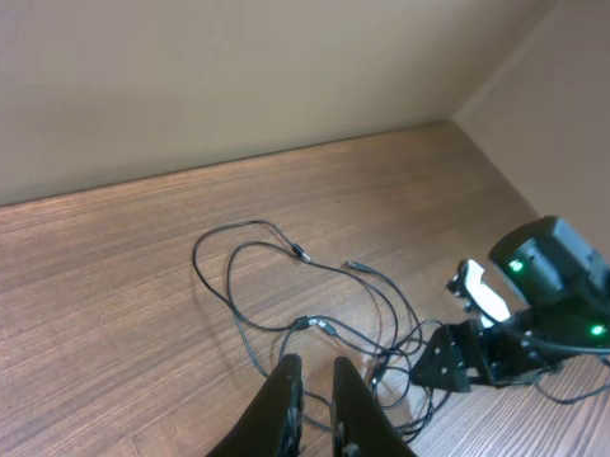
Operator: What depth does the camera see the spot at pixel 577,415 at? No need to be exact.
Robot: It's about 0.64 meters away.
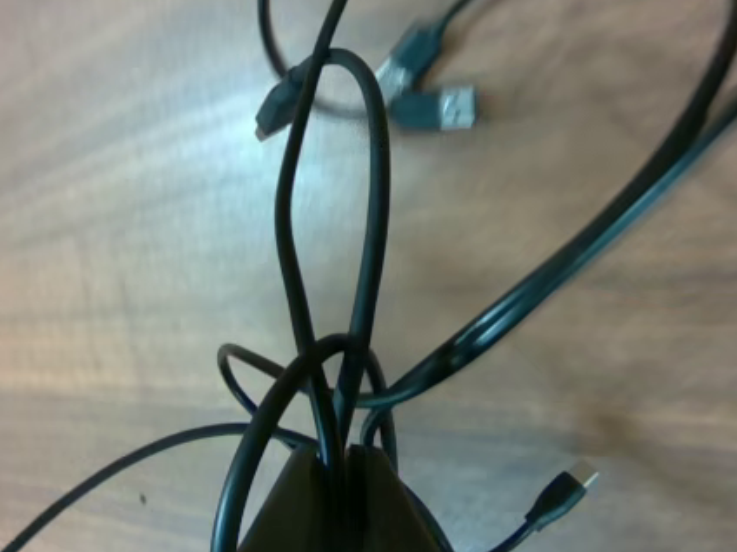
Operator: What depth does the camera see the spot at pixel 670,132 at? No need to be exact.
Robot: It's about 0.18 meters away.
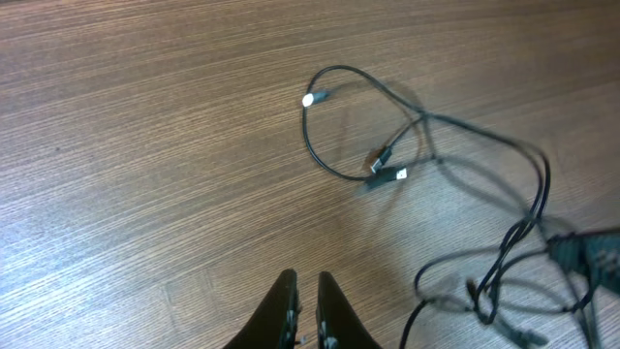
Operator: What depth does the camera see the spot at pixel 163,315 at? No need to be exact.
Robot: It's about 0.26 meters away.
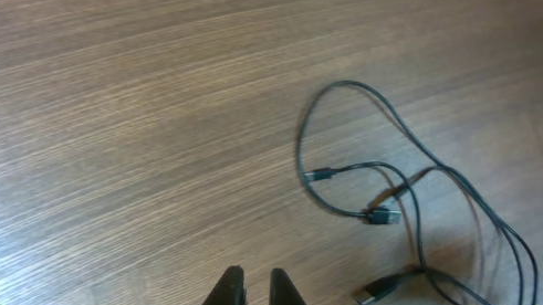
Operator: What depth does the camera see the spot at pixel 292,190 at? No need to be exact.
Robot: It's about 0.32 meters away.
